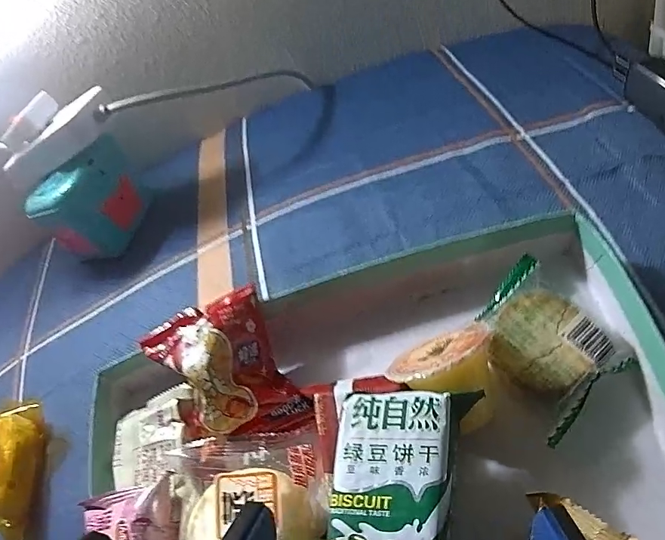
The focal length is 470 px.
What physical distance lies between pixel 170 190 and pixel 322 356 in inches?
9.67

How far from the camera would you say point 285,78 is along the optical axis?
422 mm

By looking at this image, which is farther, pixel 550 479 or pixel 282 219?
pixel 282 219

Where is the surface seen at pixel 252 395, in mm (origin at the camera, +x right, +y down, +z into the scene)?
(-38, 57, 210)

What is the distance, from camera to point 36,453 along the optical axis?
26.6 cm

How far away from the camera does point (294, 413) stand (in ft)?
0.69

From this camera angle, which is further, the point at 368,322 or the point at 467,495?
the point at 368,322

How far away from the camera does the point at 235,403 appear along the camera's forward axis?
0.672 ft

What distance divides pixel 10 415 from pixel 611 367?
0.37 m

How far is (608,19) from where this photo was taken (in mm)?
405

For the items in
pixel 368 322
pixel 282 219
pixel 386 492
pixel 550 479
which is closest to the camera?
pixel 386 492

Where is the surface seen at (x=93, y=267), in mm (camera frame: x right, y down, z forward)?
(-212, -13, 378)

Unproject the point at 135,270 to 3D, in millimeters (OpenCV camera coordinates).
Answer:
(-157, -6, 349)

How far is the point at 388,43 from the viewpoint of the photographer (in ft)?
1.36

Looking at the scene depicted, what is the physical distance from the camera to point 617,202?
0.25 metres

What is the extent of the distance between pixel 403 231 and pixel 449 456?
161 mm

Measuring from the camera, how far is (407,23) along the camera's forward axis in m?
0.40

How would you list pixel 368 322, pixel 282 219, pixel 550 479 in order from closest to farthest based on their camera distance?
1. pixel 550 479
2. pixel 368 322
3. pixel 282 219

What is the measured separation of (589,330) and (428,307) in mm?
86

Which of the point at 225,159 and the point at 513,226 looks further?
the point at 225,159

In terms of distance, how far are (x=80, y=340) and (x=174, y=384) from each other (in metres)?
0.12

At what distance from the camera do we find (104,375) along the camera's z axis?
0.26 m

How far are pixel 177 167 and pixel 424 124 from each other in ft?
0.76
